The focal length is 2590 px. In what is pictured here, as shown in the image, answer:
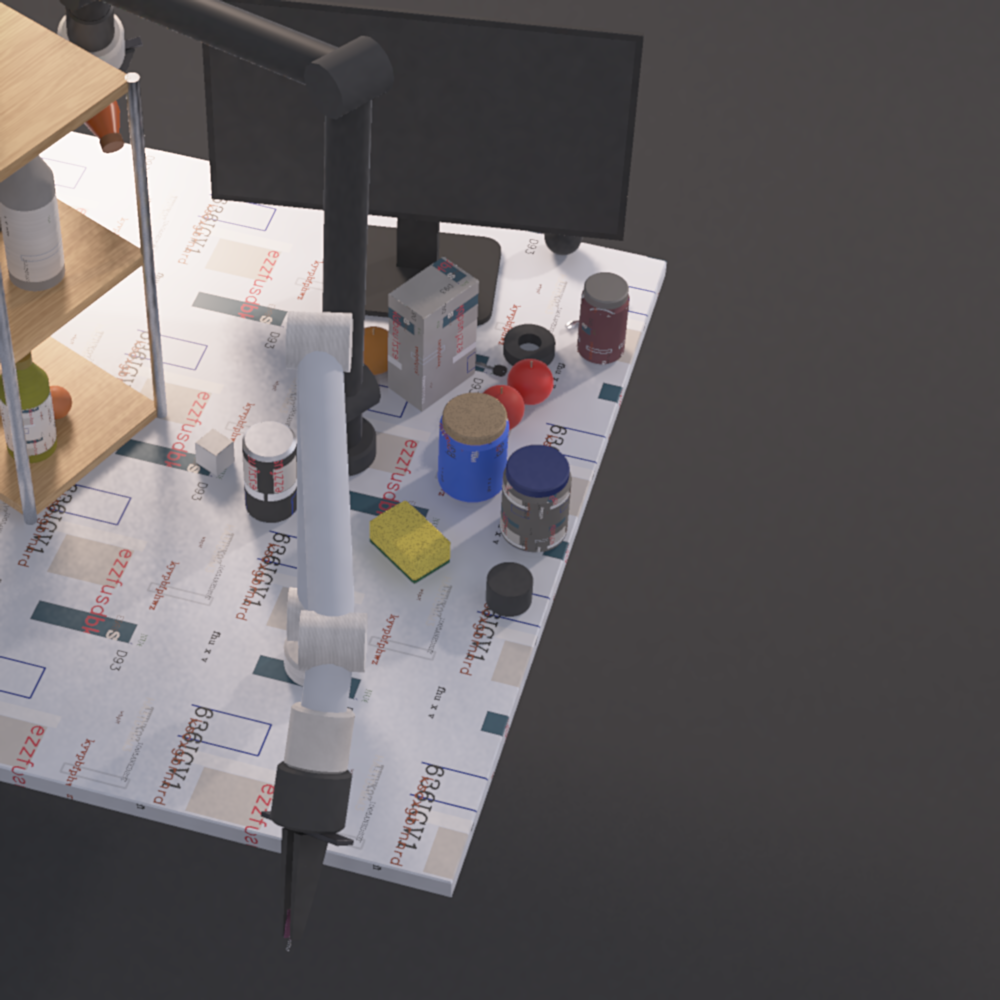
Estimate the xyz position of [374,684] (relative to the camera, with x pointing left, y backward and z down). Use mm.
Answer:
(147, -3042, 216)

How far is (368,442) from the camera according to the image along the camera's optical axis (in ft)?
10.66

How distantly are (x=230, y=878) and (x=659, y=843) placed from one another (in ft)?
1.98

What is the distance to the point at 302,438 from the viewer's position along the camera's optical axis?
2743 mm

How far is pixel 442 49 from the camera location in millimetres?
3201

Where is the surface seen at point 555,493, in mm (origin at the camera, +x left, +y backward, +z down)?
(-67, -3111, -8)

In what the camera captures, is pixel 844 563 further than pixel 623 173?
Yes

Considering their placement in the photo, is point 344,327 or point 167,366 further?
point 167,366

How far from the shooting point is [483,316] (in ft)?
11.29

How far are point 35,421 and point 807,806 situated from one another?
4.142ft

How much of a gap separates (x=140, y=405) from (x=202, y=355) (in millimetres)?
129

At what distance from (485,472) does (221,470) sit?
1.103 ft

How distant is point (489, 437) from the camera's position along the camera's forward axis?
315.0cm

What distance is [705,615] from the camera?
3942 mm

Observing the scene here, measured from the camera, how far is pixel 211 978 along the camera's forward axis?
3.49 metres

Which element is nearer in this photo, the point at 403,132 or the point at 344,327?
the point at 344,327

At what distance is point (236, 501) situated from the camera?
3.22 m
